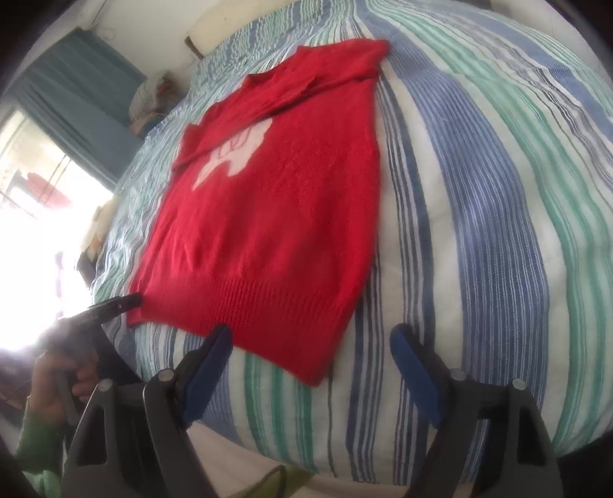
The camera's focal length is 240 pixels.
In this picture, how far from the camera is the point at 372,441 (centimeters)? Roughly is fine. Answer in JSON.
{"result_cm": 10}

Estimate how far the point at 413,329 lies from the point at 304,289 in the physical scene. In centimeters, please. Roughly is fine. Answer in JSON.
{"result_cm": 7}

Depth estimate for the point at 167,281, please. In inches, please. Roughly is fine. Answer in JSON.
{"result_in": 9}

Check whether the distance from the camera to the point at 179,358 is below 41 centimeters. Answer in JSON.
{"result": true}

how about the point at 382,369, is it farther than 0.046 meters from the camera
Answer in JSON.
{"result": true}

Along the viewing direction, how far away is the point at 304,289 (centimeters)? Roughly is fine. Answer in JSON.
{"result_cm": 14}

